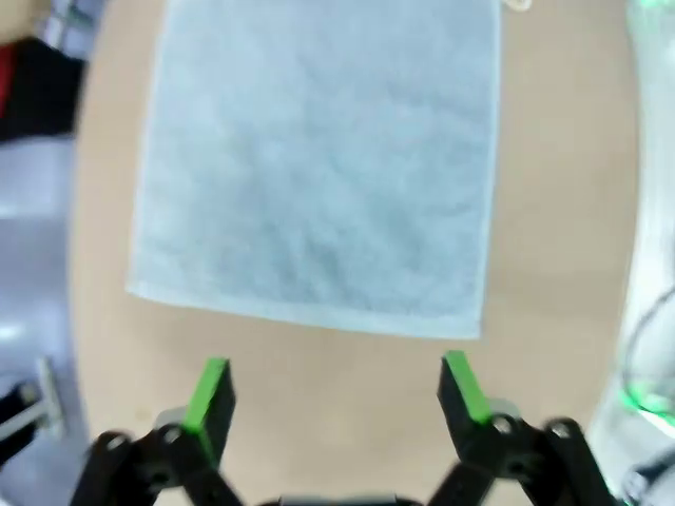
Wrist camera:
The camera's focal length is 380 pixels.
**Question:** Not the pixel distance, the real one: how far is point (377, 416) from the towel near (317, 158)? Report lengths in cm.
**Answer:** ~24.5 centimetres

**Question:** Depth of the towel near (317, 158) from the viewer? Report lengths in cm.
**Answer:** ~32.4 centimetres

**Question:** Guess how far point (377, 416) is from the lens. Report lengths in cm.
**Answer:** ~34.5 centimetres

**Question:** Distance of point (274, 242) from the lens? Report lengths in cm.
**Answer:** ~33.7 centimetres

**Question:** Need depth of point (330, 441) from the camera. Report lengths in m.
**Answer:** ~0.355 metres

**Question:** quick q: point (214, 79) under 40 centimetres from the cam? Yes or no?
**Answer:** Yes

